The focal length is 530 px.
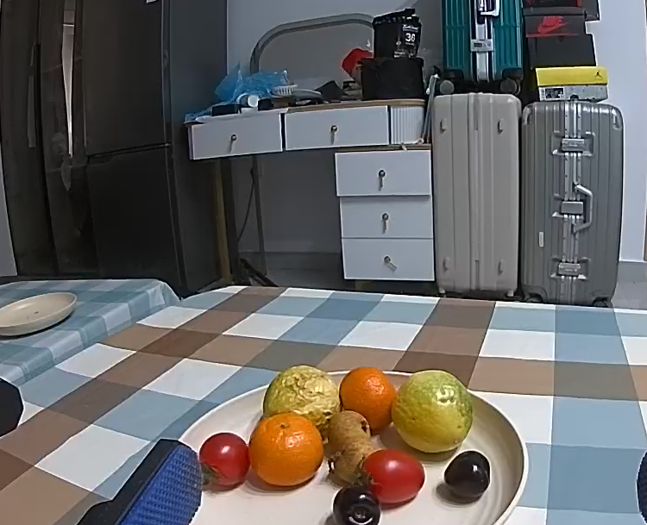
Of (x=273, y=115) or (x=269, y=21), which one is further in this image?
(x=269, y=21)

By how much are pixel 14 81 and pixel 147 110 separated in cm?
135.4

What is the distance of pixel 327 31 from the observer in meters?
2.686

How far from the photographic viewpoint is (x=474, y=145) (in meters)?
1.991

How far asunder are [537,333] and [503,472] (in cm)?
25.7

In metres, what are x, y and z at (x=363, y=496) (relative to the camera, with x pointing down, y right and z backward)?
(0.117, 0.017, -0.248)

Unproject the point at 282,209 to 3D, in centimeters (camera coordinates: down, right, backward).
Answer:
(-29.7, -23.5, -299.7)

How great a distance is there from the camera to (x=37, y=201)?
3066 millimetres

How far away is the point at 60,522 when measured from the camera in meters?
0.271

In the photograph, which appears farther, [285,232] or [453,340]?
[285,232]

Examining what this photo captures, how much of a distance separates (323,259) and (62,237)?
1.652 meters

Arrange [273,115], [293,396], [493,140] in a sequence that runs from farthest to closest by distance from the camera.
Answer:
[273,115]
[493,140]
[293,396]

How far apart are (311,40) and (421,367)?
2.633 metres

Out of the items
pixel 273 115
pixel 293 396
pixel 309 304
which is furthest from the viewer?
pixel 273 115

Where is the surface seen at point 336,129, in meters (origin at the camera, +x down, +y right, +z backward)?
(-0.563, 0.046, -2.206)

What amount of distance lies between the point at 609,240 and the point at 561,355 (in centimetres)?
173.5

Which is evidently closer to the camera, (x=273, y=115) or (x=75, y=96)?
(x=273, y=115)

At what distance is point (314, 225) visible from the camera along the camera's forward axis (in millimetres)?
2939

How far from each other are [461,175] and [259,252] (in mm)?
1418

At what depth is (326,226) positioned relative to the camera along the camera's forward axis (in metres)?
2.914

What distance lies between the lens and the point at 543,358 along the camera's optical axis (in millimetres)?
439

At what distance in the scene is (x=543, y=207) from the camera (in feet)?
6.344

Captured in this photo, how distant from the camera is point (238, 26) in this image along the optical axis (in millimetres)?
2975
